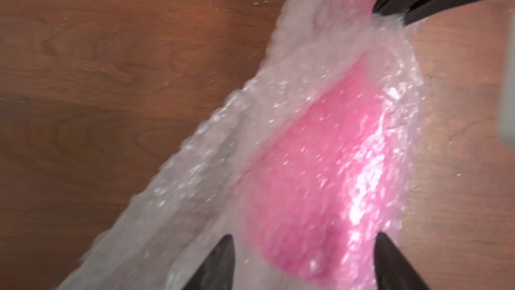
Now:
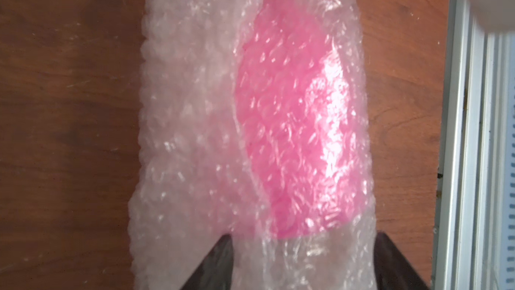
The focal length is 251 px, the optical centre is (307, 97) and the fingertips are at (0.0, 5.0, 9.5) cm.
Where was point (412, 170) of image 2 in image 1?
out of view
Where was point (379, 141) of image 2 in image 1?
[470, 155]
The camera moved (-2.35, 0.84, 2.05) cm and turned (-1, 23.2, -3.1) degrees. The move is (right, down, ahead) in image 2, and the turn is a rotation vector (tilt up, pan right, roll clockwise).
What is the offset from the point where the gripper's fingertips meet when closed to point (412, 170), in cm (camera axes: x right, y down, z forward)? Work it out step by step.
In image 1: out of view, so can't triangulate
Depth ≈ 22.9 cm
Right of the camera ≈ 9.6 cm
Down from the camera ≈ 6.2 cm
Offset = (right, down, depth) - fingertips = (9.6, 6.2, 22.9) - (0.0, 5.0, 9.5) = (9.6, 1.2, 13.4) cm
Between the fingers? no
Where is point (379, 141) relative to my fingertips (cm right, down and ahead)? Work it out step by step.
In image 1: (470, 155)
Lens distortion: small
Without the rotation = (470, 155) rotated by (1, -23.2, 3.1) degrees = (347, 147)
Shift in x = 347 - 379 = -32 px
Pixels from centre = 347 - 307 = 40 px
Depth = (focal length × move right - pixels from centre × move ahead) / shift = (251 × (-2.35) - 40 × 2.05) / (-32) = (-589.85 - 82) / (-32) = -671.85 / (-32) = 21.0 cm
Right of the camera ≈ 6.0 cm
Down from the camera ≈ 3.5 cm
Offset = (right, down, depth) - fingertips = (6.0, 3.5, 21.0) - (0.0, 5.0, 9.5) = (6.0, -1.5, 11.5) cm
Between the fingers? no
